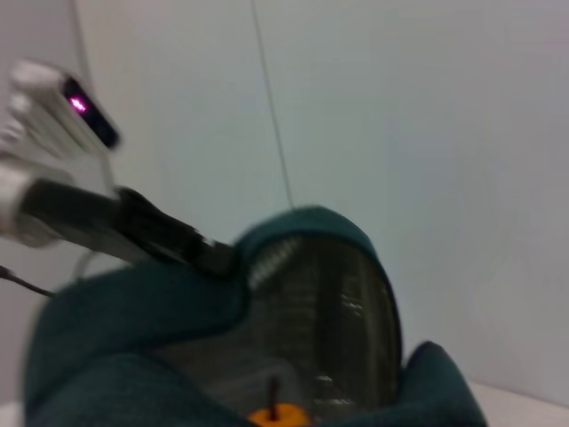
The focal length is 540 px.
In camera coordinates, the surface at <96, 64> has a depth of 113 cm.
Out of the surface at <523, 362> and the surface at <147, 141>, closest to the camera is the surface at <523, 362>.
The estimated depth of the surface at <416, 293> from the camera is 54 cm.
A straight line from the surface at <96, 64> to the surface at <523, 362> would be 100 cm long.
The surface at <304, 35> is farther from the camera than the surface at <457, 226> by 10 cm.
The depth of the surface at <388, 86> is 50 cm.
Taking depth into account, the surface at <388, 86> and the surface at <416, 293> are 20 cm apart.
